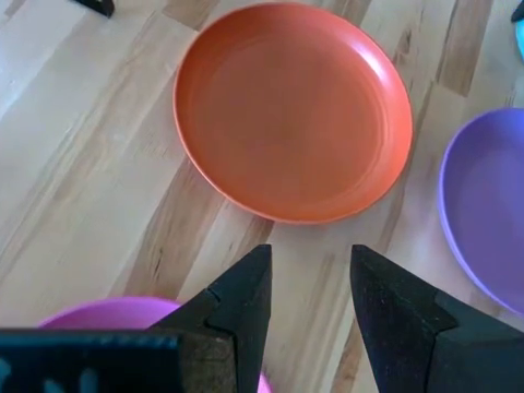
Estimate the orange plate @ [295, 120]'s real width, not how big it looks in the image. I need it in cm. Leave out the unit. 19.7
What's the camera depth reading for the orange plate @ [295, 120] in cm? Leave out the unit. 31.0
